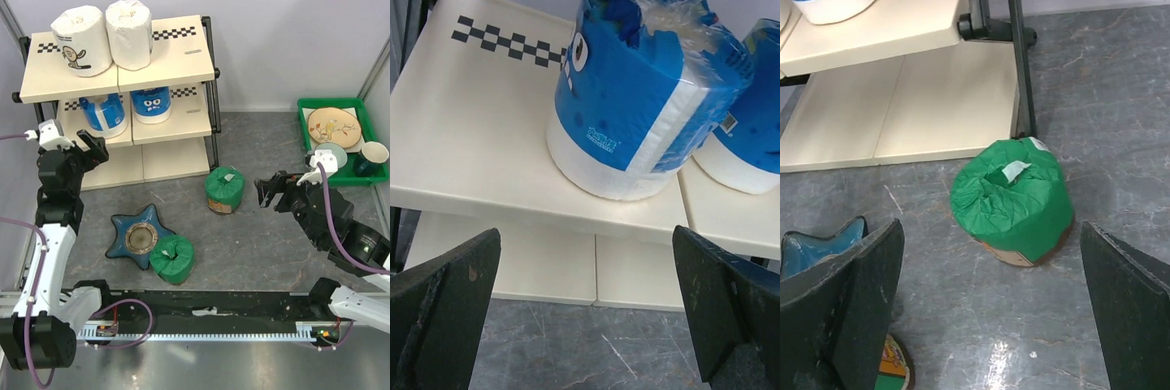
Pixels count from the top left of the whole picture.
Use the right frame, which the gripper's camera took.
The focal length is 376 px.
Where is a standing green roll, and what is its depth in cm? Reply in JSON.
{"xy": [1012, 200], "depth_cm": 36.9}
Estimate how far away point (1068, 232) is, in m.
0.448
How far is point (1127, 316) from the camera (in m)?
0.099
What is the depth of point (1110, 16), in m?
0.621
